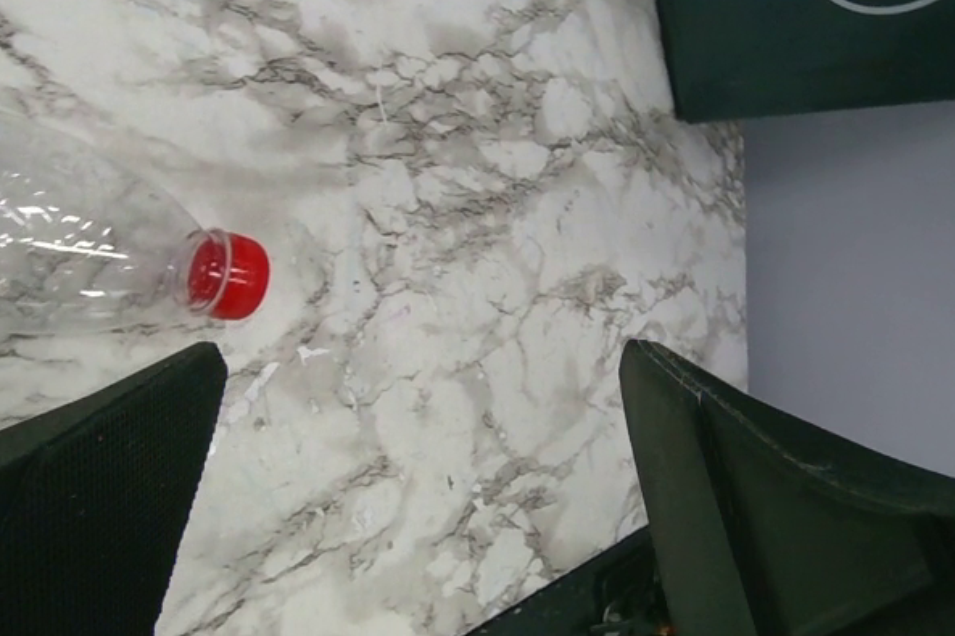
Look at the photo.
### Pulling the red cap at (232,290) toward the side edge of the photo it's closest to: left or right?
Left

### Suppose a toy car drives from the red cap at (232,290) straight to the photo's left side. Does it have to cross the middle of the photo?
No

